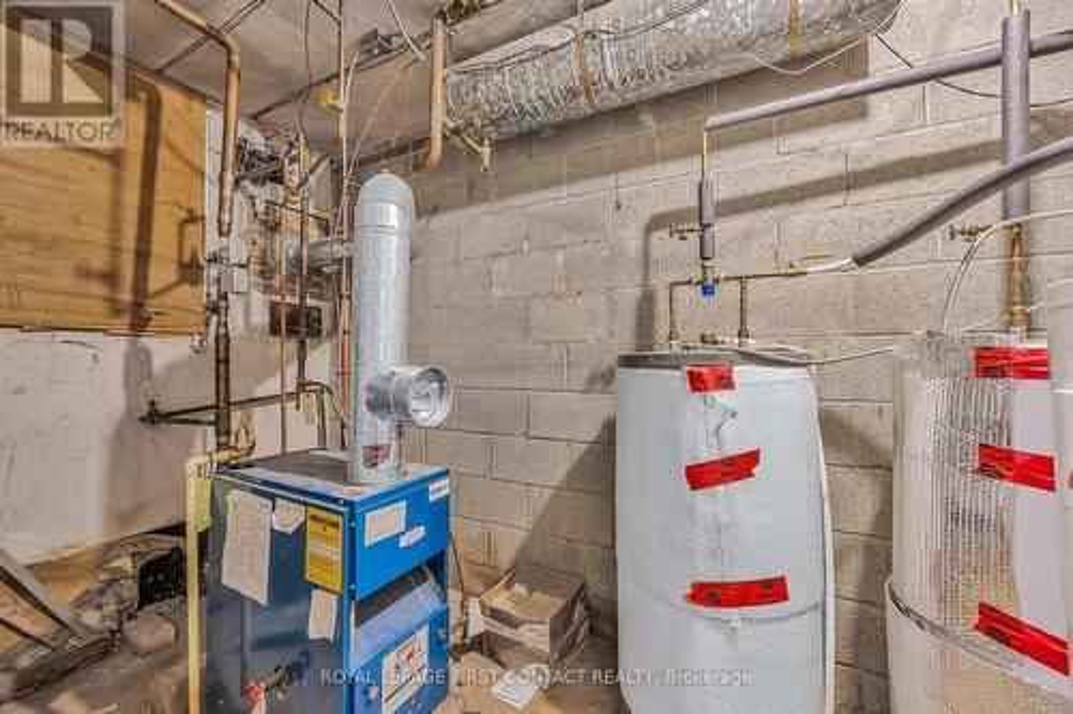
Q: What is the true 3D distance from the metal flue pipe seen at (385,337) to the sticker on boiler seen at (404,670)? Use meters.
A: approx 0.89 metres
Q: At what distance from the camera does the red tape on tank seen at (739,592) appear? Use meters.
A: The depth is 1.39 metres.
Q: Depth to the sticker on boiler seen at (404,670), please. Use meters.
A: The sticker on boiler seen at (404,670) sits about 1.48 metres away.
